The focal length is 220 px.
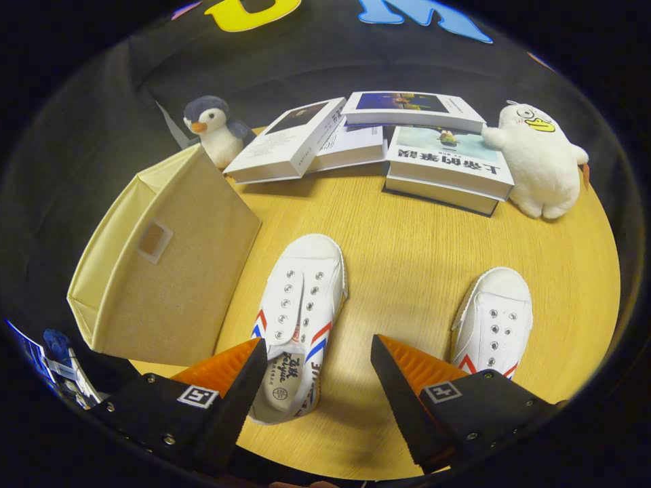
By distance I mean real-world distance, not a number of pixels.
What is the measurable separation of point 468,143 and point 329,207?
0.777 feet

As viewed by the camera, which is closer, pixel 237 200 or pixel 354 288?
pixel 354 288

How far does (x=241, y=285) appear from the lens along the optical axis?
0.958 ft

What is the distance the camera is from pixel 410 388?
0.074m

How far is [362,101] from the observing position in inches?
12.92

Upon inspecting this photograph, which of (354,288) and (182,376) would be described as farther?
(354,288)

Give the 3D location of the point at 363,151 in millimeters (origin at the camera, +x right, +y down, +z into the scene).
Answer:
(55, -151, 288)

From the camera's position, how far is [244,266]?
31.0 centimetres

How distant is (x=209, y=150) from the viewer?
0.392m

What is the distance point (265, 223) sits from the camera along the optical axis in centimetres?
34.2

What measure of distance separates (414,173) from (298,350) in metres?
0.253

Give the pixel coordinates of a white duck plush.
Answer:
(538, 160)

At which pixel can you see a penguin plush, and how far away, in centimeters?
[214, 130], 35.3 centimeters

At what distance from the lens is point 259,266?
11.85 inches

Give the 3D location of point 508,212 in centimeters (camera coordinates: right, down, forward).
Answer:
(25.4, -5.4, 23.0)

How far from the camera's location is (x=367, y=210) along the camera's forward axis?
0.298 metres

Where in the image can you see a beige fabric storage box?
(165, 268)

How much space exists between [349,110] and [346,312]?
35.2 cm

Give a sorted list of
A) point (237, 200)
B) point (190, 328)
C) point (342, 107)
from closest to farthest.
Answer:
point (190, 328), point (237, 200), point (342, 107)

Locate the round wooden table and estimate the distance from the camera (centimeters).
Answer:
(413, 244), 25.2 centimeters

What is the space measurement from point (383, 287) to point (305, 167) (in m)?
0.211
